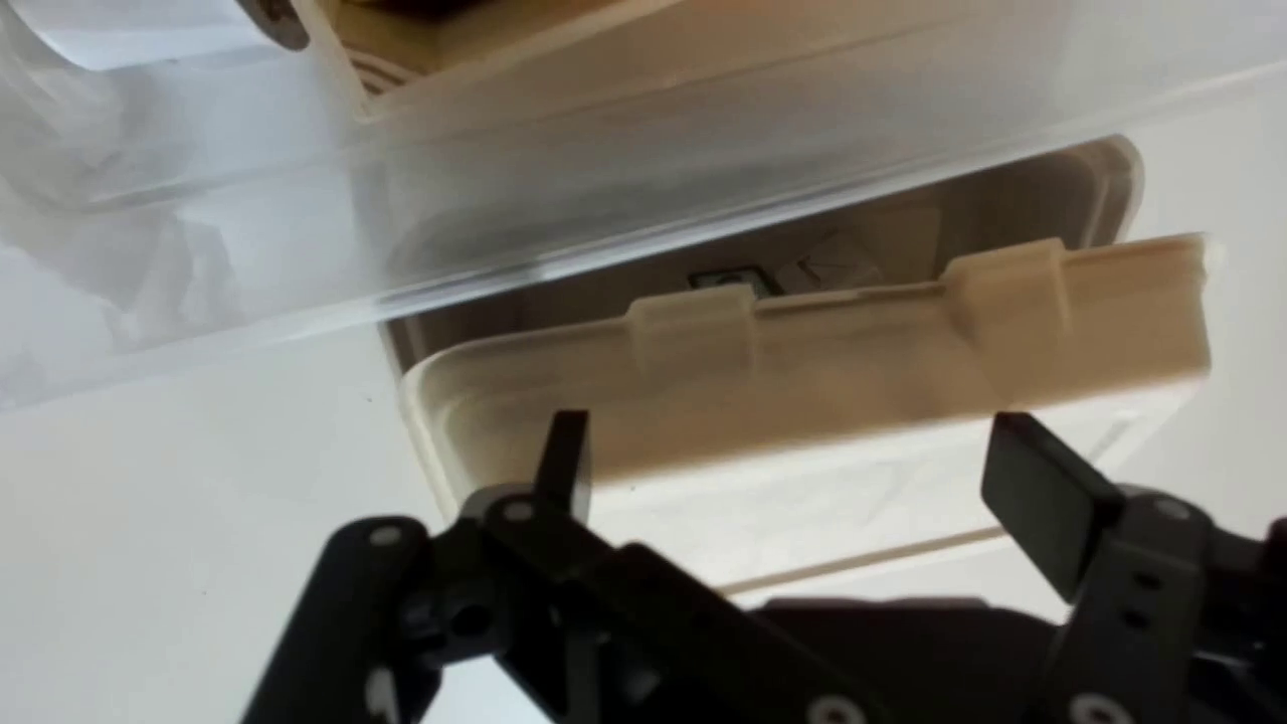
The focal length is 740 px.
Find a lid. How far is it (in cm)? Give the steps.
Location: (844, 391)
Edges: (428, 479), (1208, 367)
Size in pixels = √((1208 − 428)² + (479 − 367)²) = 788 px
Actual size ≈ 20.4 cm
Depth = focal length × actual size / size in pixels = 740 × 20.4 / 788 = 19.2 cm
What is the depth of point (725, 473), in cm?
17.8
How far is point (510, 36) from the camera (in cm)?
15.8
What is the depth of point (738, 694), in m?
0.07
